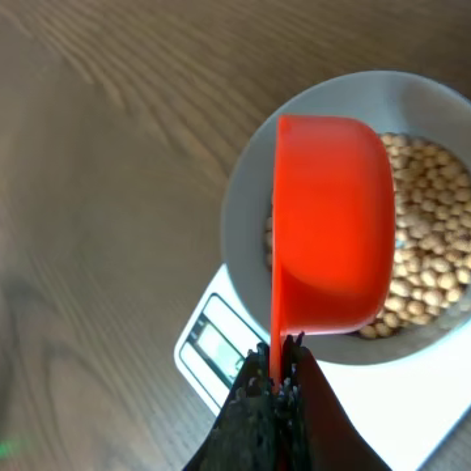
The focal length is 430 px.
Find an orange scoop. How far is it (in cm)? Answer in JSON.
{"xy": [332, 177], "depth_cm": 9.9}
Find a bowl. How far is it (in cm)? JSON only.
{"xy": [399, 102], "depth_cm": 18.0}
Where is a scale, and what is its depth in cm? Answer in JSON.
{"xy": [408, 397], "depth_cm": 20.1}
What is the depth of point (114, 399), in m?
0.327
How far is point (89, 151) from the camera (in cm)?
39.9
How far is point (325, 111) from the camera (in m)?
0.193
